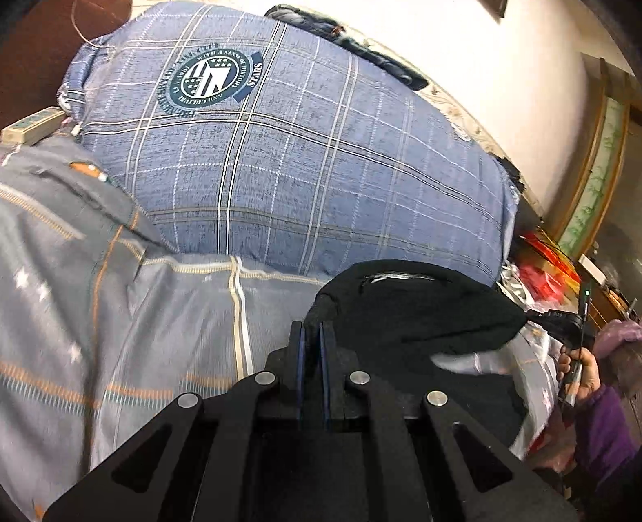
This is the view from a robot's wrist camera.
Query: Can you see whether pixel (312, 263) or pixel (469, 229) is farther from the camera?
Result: That's pixel (469, 229).
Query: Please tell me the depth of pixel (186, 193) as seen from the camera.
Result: That's 32.4 centimeters.
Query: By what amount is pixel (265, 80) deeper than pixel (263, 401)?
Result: My estimate is 25.1 centimeters.
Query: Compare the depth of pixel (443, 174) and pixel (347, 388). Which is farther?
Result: Pixel (443, 174) lies farther out.
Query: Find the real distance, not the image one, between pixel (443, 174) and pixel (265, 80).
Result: Looks like 43.9 centimeters.
